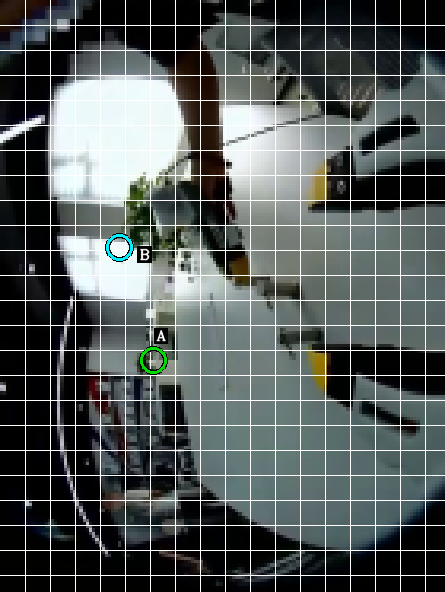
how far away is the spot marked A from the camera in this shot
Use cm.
327cm
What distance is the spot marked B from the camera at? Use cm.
302cm
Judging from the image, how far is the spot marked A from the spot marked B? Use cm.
207cm
